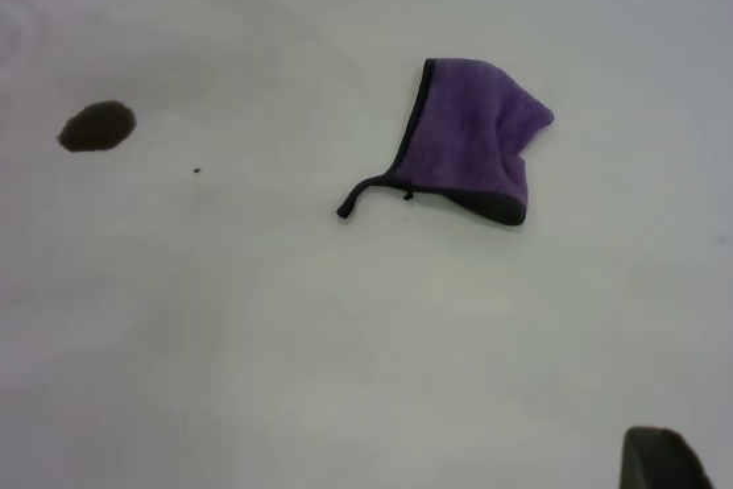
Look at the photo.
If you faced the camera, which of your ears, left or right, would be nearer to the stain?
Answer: Right.
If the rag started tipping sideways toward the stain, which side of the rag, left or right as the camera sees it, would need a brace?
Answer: Left.
